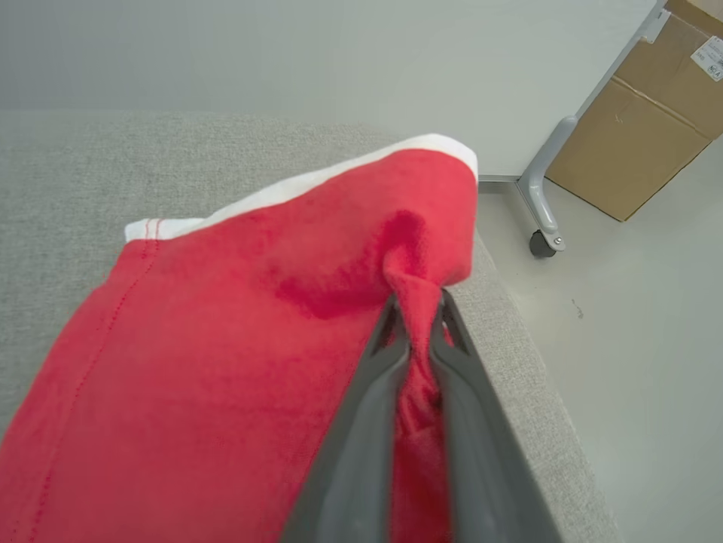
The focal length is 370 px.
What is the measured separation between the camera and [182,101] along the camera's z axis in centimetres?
46.6

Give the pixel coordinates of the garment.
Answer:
(225, 340)

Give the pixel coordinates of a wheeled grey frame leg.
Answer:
(538, 200)

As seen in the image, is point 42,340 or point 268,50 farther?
point 268,50

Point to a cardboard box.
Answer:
(666, 106)

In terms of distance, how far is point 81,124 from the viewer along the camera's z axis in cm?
25.1

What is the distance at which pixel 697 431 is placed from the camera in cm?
51.5

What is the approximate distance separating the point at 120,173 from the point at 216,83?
0.278 metres

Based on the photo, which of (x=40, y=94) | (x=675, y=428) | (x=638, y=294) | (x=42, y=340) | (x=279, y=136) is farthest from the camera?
(x=638, y=294)

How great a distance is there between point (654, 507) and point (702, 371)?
27.6 cm

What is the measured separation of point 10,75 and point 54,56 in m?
0.071

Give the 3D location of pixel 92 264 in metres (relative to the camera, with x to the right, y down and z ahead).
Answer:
(-0.133, -0.004, 0.197)

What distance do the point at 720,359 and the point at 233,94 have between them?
2.967 feet

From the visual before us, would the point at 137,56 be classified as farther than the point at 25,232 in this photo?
Yes

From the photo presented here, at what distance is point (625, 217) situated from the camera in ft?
2.509

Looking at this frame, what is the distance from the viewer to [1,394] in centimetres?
15.9

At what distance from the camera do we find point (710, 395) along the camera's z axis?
55.3 cm

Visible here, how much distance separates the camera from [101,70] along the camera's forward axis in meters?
0.419

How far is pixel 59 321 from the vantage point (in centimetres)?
17.9

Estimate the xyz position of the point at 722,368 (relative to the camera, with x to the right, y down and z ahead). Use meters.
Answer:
(0.652, 0.177, 0.586)
